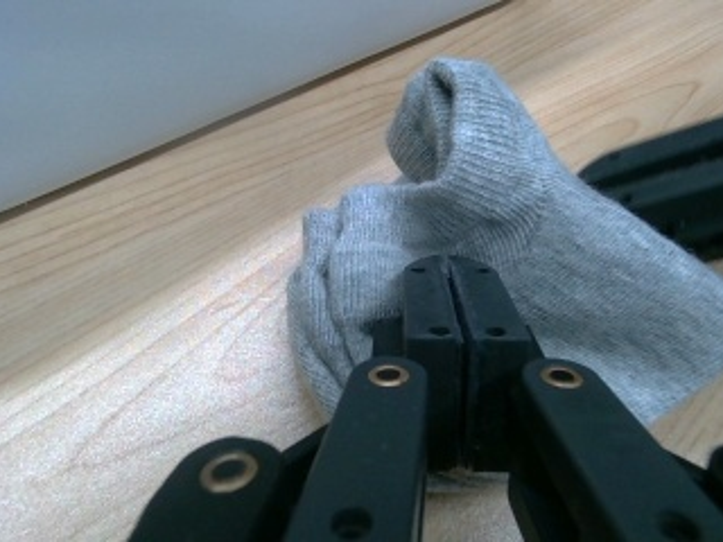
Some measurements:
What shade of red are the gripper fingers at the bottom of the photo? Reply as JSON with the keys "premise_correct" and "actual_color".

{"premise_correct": false, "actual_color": "black"}

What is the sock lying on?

A light wood-grain surface

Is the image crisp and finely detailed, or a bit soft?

A bit soft

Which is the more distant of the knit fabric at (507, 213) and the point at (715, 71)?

The farther one is the point at (715, 71).

